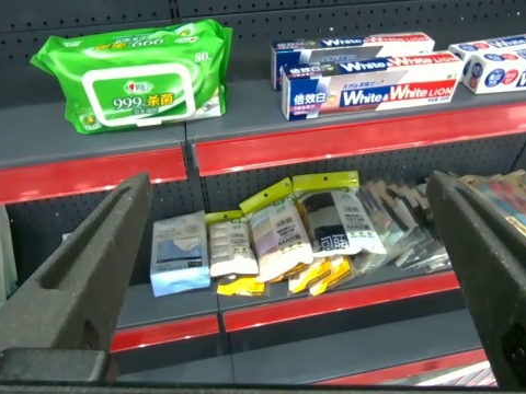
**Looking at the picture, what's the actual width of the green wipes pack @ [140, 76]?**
105 mm

